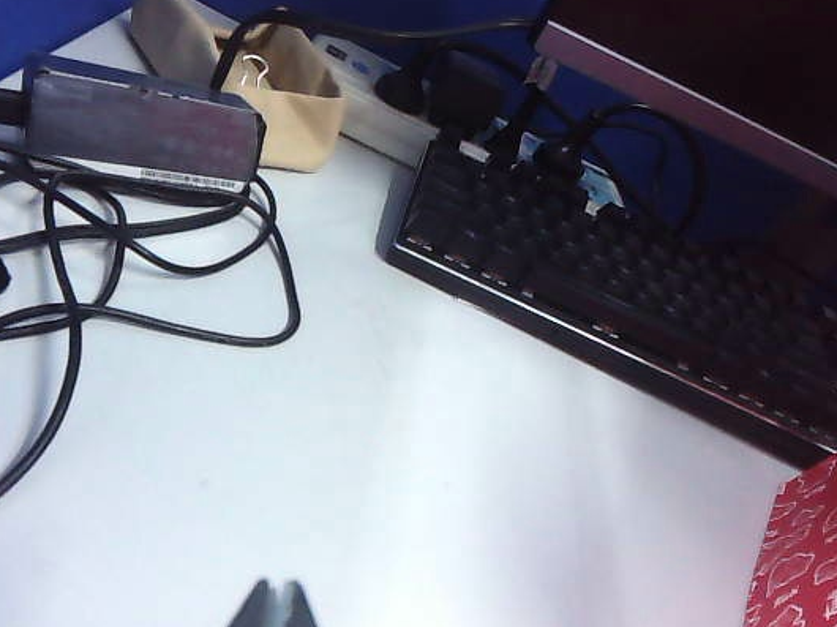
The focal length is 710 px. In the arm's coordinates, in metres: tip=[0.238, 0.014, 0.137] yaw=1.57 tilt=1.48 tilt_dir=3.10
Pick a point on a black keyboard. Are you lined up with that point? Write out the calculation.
Black keyboard: at (619, 281)
Going straight down, the gripper lands: below the image
Offset right in the image: about 0.216 m
Offset up in the image: about 0.312 m
Image right, in the arm's axes = (cos(yaw), sin(yaw)) = (cos(1.57), sin(1.57)) = (0.001, 1.000)
Image up, in the arm's axes = (-sin(yaw), cos(yaw)) = (-1.000, 0.001)
Move = offset right * image right + offset up * image up = 0.216 * (0.001, 1.000) + 0.312 * (-1.000, 0.001) = (-0.312, 0.216) m
Goal = tip + move = (0.238, 0.014) + (-0.312, 0.216) = (-0.074, 0.230) m
Distance to move = sqrt((-0.312)^2 + 0.216^2) = 0.379 m
Lined up (within 0.02 m)? 0.379 >= 0.02, so no
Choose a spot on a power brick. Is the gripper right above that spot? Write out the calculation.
Power brick: at (138, 130)
Going straight down, the gripper lands: below the image
Offset right in the image: about -0.070 m
Offset up in the image: about 0.270 m
Image right, in the arm's axes = (cos(yaw), sin(yaw)) = (cos(1.57), sin(1.57)) = (0.001, 1.000)
Image up, in the arm's axes = (-sin(yaw), cos(yaw)) = (-1.000, 0.001)
Move = offset right * image right + offset up * image up = -0.070 * (0.001, 1.000) + 0.270 * (-1.000, 0.001) = (-0.270, -0.070) m
Goal = tip + move = (0.238, 0.014) + (-0.270, -0.070) = (-0.032, -0.056) m
Distance to move = sqrt((-0.270)^2 + (-0.070)^2) = 0.279 m
Lined up (within 0.02 m)? 0.279 >= 0.02, so no
